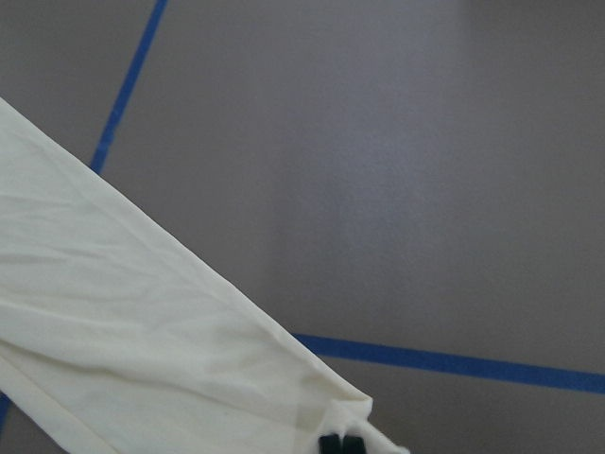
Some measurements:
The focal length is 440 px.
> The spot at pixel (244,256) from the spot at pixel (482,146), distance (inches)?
approximately 6.9 in
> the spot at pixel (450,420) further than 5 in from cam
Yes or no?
yes
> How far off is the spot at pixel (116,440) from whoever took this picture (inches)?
approximately 9.2 in
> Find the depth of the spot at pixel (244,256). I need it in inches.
approximately 10.8 in
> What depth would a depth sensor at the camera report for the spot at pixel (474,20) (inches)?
approximately 13.4 in
